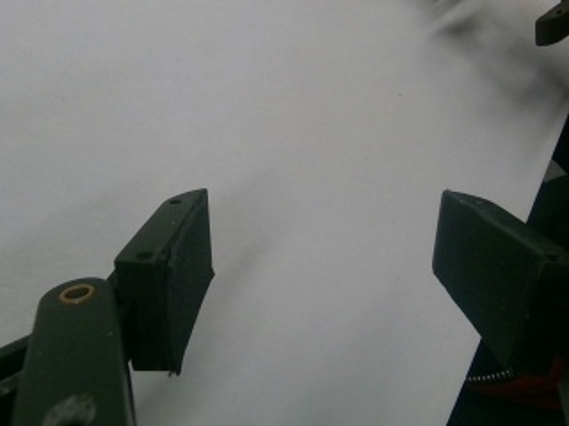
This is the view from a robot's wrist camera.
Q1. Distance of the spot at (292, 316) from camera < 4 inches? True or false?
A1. false

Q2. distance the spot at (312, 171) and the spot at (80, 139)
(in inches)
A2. 4.1

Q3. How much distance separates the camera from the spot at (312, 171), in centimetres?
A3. 19.4

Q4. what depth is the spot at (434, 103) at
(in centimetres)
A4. 26.3

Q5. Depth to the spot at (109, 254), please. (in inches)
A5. 5.5

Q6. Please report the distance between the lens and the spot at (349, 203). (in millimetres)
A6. 194

